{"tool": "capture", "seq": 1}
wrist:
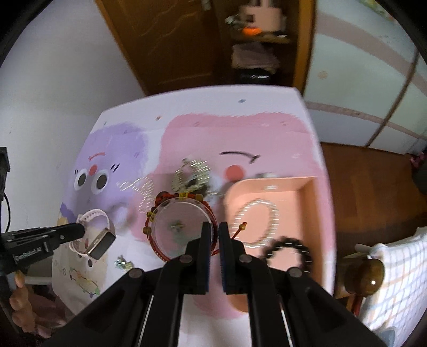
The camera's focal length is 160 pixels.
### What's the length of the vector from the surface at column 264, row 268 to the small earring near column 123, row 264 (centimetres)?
27.7 centimeters

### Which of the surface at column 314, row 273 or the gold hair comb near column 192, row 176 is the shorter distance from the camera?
the surface at column 314, row 273

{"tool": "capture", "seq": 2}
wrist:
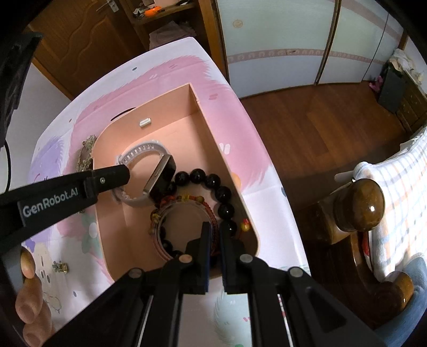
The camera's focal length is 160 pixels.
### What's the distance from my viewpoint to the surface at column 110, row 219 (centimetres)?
13.9 centimeters

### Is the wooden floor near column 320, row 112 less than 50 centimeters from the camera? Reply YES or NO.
NO

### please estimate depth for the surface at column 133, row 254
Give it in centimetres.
14.9 centimeters

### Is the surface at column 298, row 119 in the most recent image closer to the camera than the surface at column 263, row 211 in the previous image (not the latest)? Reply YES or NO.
NO

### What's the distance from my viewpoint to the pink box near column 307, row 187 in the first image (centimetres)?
22.5 centimeters

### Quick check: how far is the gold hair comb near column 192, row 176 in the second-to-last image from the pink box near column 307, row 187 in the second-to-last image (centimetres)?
19.6 centimeters

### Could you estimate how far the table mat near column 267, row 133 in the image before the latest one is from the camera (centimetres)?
30.7 centimeters

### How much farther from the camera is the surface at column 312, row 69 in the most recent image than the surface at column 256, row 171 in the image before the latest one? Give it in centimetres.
53.6 centimeters

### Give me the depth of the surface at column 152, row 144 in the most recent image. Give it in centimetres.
16.9 centimeters

